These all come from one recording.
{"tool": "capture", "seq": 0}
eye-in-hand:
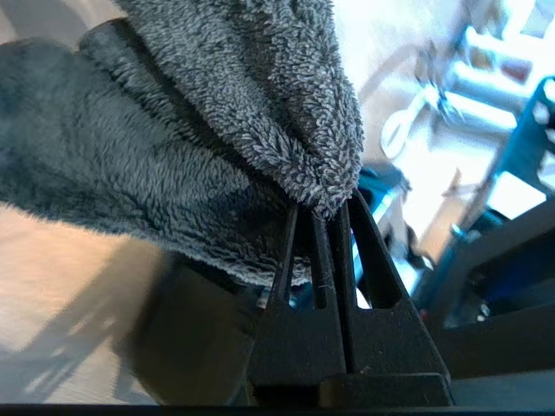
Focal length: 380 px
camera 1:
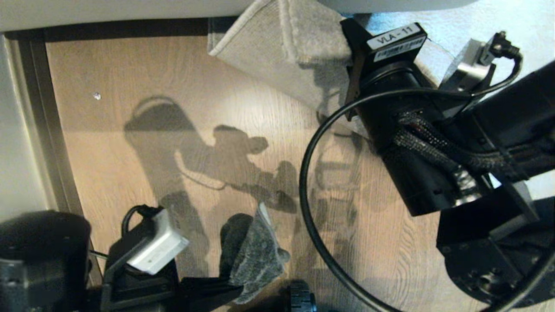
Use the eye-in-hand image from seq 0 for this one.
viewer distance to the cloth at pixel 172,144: 5.6 inches
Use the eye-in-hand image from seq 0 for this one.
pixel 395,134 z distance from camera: 45.9 inches
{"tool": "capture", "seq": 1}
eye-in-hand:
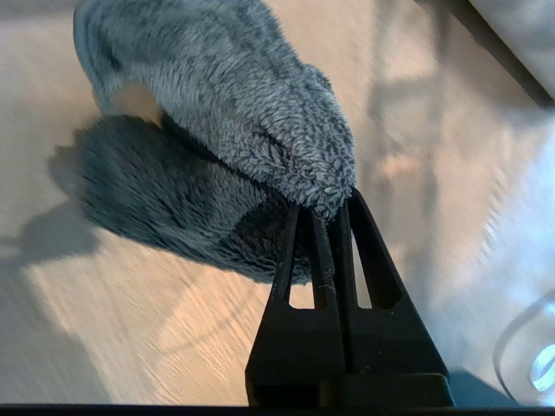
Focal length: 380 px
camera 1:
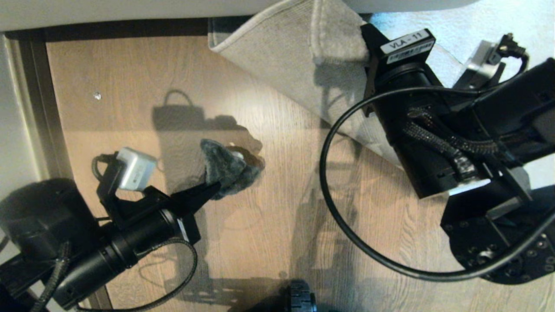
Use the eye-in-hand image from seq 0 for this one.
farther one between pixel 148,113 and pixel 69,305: pixel 69,305
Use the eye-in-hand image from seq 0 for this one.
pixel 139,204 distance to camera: 5.6 inches
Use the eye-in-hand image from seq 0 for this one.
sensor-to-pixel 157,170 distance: 5.6 inches
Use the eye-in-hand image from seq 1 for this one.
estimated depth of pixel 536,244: 27.0 inches
